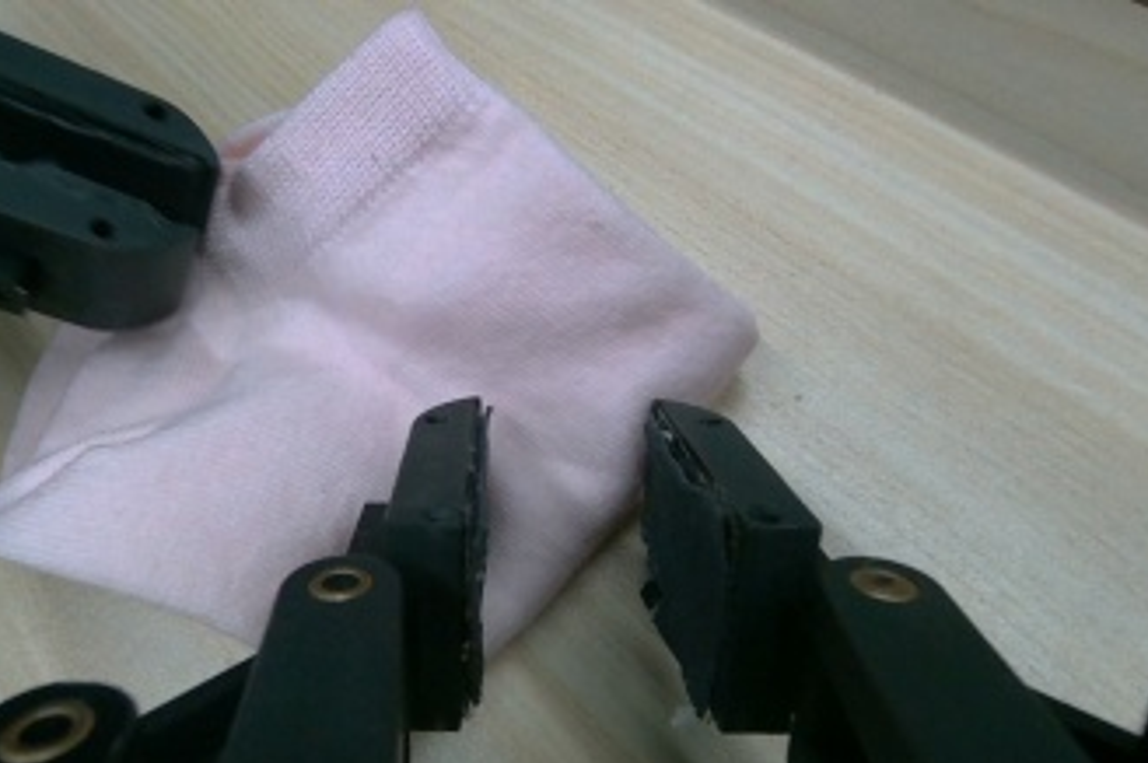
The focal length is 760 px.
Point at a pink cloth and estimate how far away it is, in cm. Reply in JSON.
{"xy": [432, 271], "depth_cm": 9.7}
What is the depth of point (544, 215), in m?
0.093
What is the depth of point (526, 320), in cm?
9.4
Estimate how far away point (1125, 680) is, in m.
0.095
